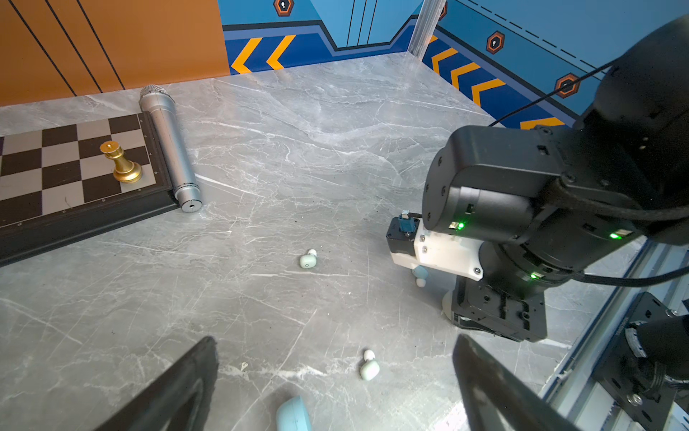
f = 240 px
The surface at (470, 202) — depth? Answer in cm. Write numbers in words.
Fifteen centimetres.

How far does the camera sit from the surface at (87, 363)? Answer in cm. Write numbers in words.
Twenty-three centimetres.

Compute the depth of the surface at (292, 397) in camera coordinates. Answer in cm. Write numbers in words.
Twenty-four centimetres.

